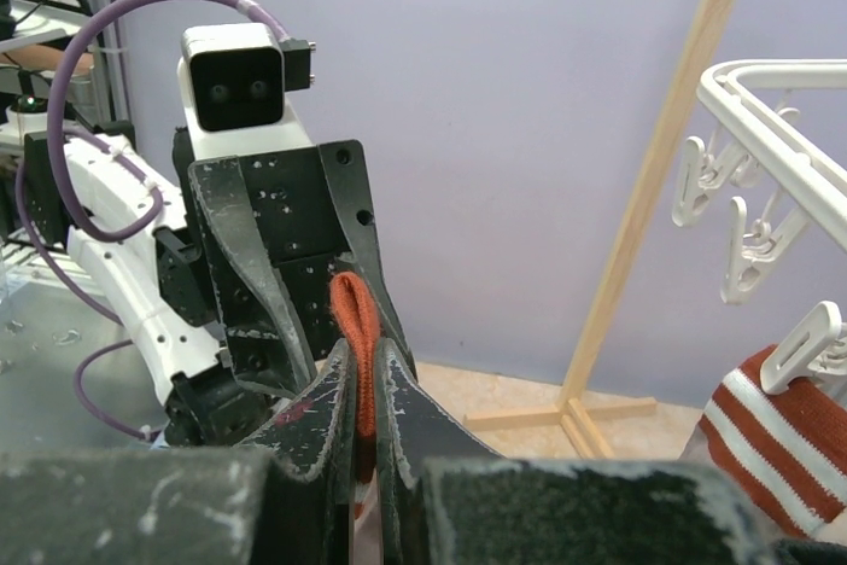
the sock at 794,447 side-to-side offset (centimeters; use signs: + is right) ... +16
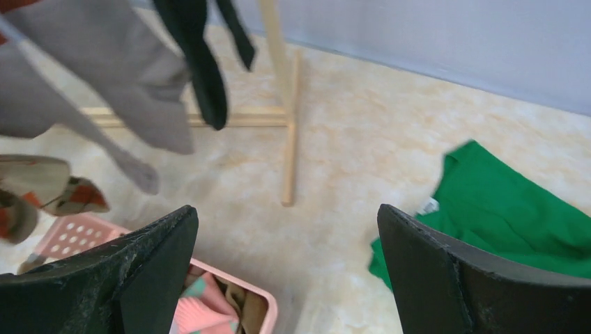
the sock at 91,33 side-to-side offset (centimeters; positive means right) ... -14
